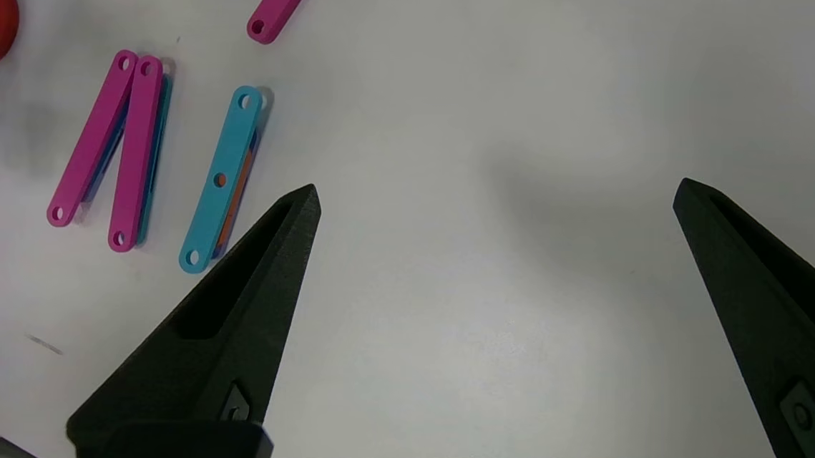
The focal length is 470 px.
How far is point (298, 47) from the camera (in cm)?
28.7
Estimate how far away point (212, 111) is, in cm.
30.0
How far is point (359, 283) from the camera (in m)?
0.27
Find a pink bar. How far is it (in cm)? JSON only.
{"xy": [147, 76], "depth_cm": 30.0}
